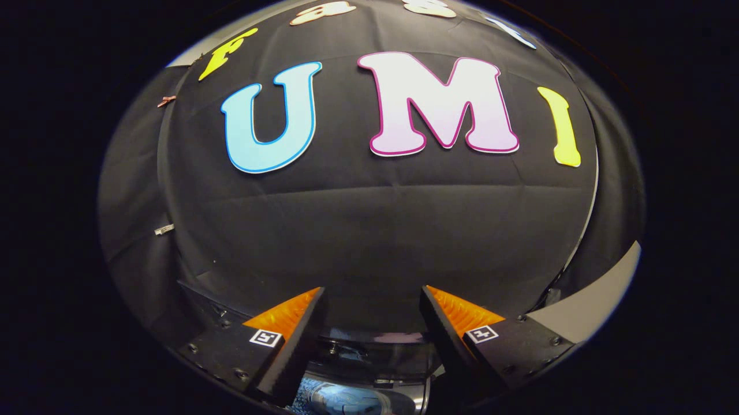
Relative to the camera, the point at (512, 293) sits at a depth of 18.6 in.
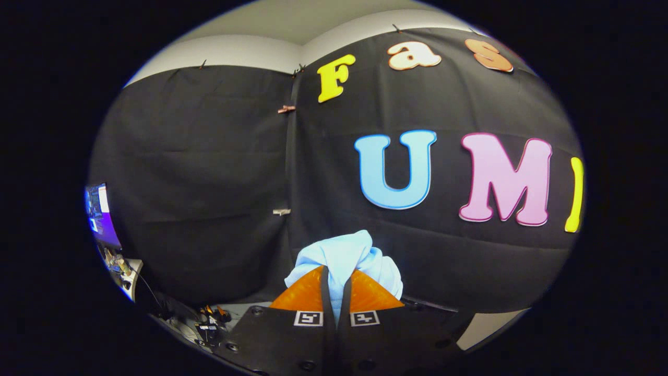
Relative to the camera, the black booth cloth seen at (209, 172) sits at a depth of 28.4 in.
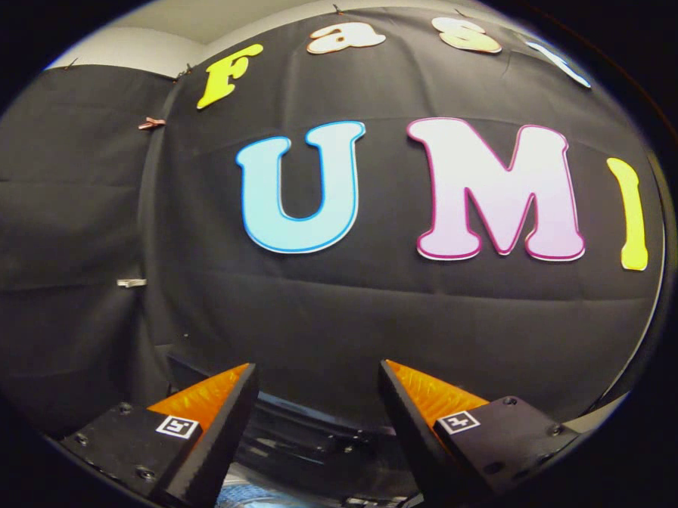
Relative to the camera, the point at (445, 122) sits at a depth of 16.0 in.
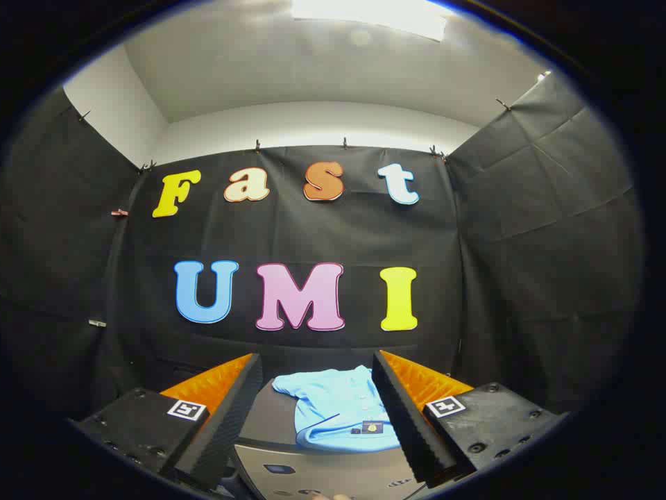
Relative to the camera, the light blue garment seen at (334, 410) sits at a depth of 11.9 in.
